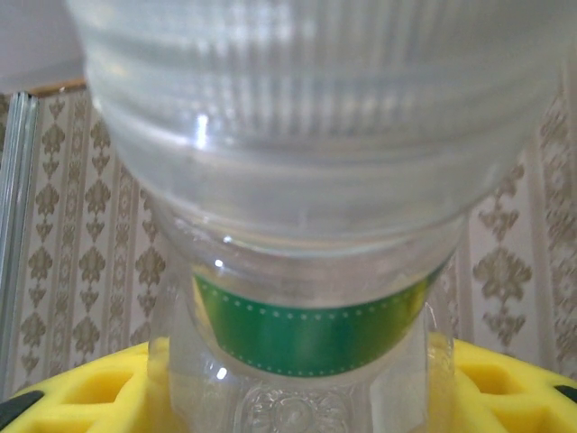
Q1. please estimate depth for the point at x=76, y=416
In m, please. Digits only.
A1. 0.058

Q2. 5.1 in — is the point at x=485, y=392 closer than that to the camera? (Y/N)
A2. Y.

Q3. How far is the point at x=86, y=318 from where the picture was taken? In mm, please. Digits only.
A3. 675

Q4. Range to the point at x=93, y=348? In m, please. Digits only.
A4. 0.662

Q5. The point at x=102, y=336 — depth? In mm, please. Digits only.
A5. 659

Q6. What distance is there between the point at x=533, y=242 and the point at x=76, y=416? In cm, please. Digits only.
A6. 52.8

